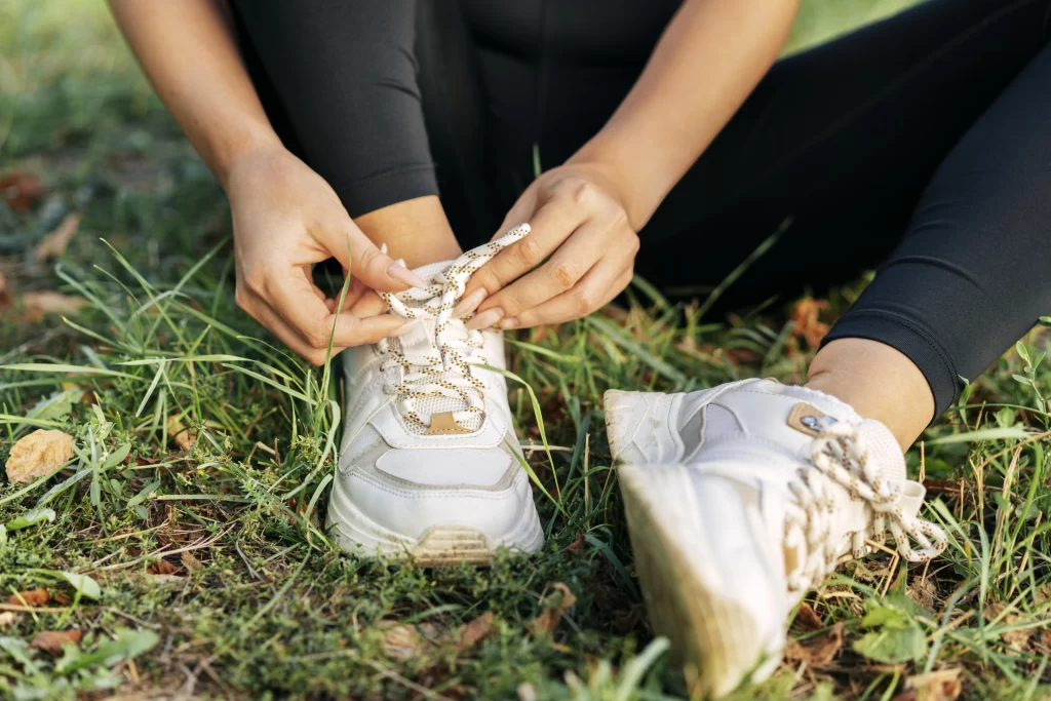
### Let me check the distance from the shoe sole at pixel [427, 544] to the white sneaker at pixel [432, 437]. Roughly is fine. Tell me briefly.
Straight line: 0.06 m.

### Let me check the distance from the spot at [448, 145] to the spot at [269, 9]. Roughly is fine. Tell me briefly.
Straight line: 0.14 m.

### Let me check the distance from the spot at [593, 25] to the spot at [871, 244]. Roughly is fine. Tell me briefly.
Straight line: 0.24 m.

